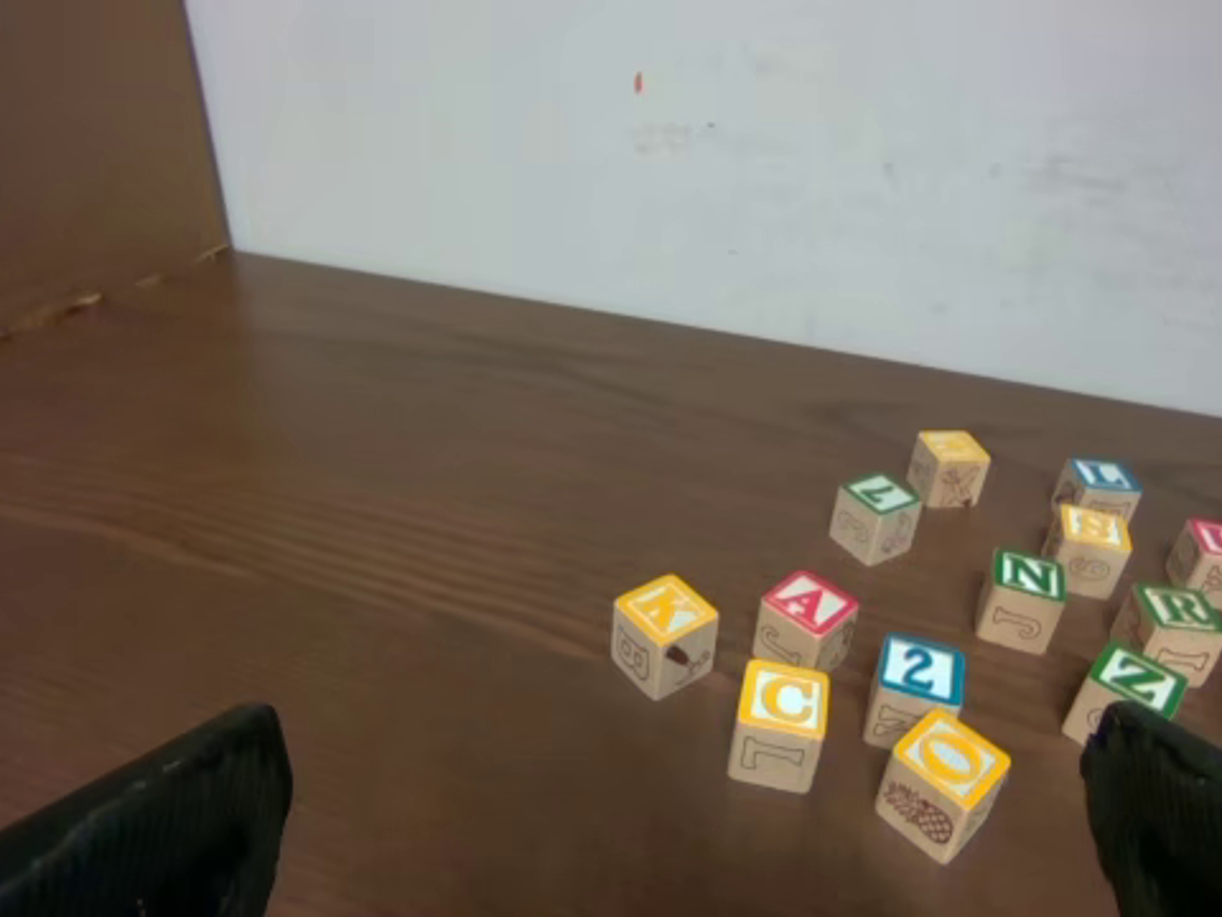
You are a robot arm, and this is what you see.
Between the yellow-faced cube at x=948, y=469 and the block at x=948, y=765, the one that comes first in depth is the block.
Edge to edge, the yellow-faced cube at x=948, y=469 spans 4.1cm.
